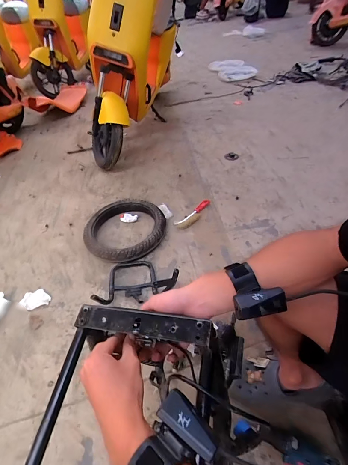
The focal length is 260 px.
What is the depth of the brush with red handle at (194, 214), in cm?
120.3
